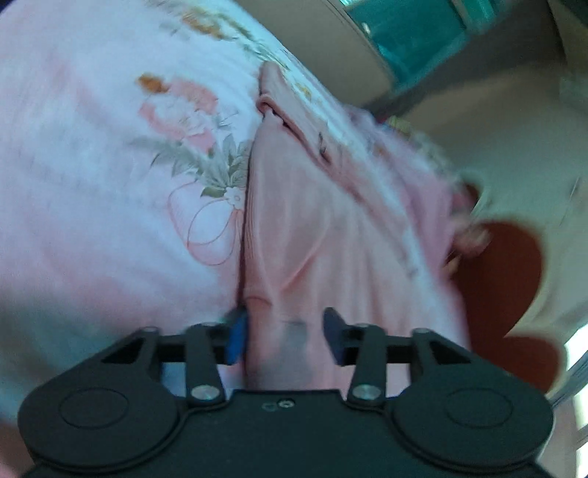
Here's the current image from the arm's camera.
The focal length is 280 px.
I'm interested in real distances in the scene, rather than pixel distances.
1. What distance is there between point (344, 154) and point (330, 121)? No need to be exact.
My estimate is 0.17 meters.
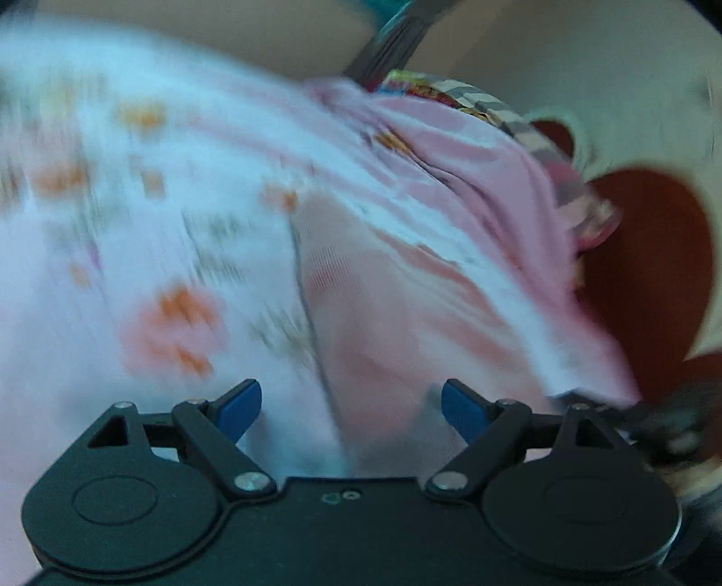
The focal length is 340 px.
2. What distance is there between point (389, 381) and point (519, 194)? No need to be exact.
My estimate is 0.57 meters.
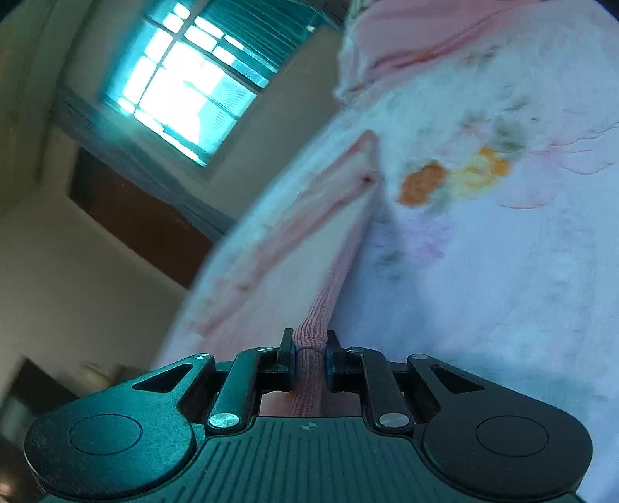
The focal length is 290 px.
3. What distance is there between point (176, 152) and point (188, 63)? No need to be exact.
My estimate is 0.77 meters.
